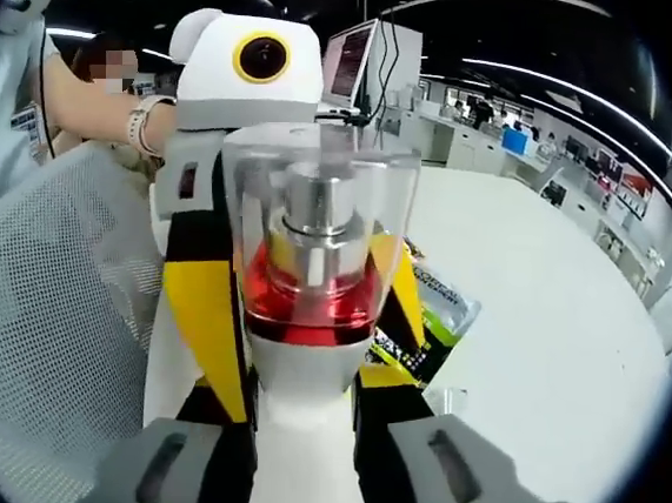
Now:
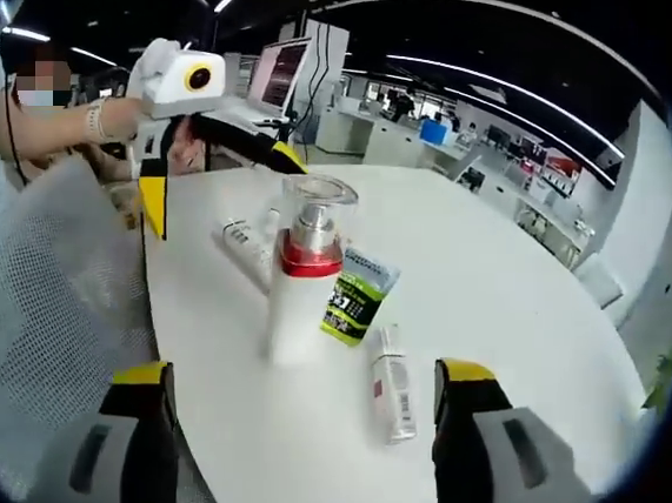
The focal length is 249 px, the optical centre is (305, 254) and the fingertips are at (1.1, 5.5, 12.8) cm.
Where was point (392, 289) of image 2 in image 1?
[469, 330]
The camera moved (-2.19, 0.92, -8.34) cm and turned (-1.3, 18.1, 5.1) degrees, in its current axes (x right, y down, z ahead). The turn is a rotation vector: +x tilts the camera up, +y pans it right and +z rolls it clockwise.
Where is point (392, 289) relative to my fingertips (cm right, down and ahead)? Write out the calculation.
In image 1: (469, 330)
Lens distortion: too large to triangulate
Estimated depth ≈ 32.2 cm
Right of the camera ≈ 11.8 cm
Down from the camera ≈ 4.8 cm
Offset = (right, down, depth) − fingertips = (11.8, 4.8, 32.2) − (1.1, 5.5, 12.8) = (10.7, -0.7, 19.4) cm
Between the fingers? no
